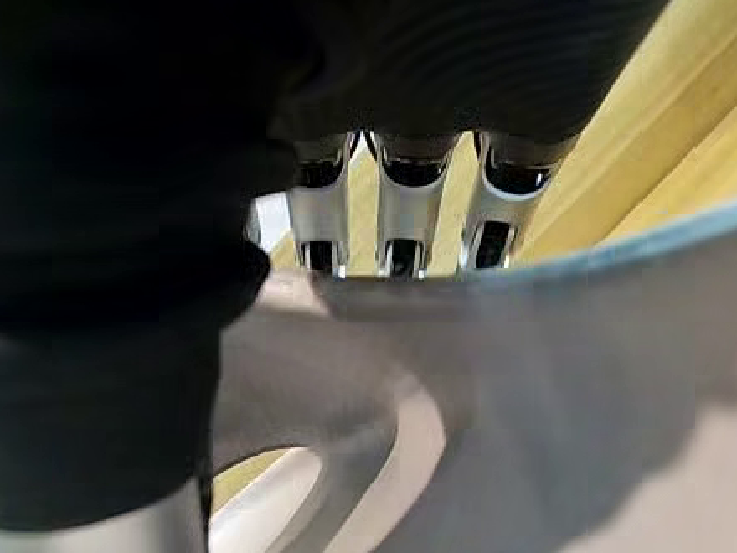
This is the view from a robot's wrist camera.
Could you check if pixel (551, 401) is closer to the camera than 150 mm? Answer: Yes.
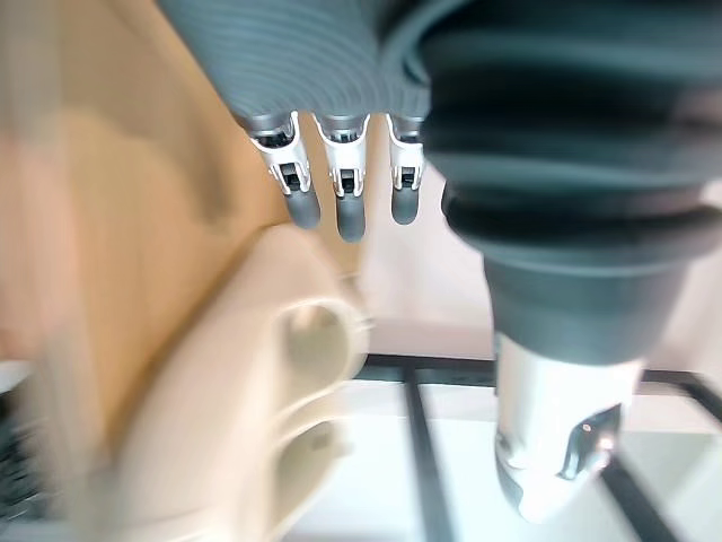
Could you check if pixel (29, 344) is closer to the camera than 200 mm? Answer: Yes.
